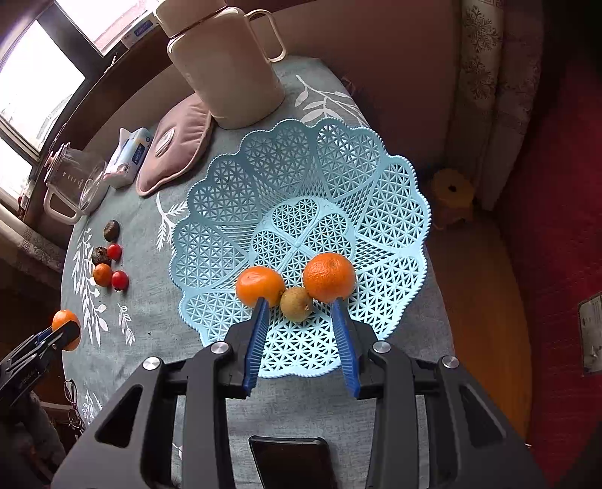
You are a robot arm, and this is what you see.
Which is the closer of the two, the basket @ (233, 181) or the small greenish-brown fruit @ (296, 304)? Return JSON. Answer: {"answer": "small greenish-brown fruit"}
